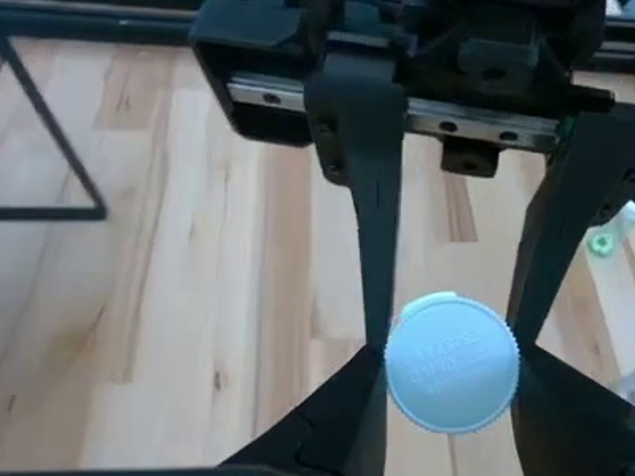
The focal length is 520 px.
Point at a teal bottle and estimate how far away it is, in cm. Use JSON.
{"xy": [452, 363], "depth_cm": 9.6}
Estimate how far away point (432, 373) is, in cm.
9.5
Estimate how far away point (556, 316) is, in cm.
38.9
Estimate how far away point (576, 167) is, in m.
0.143
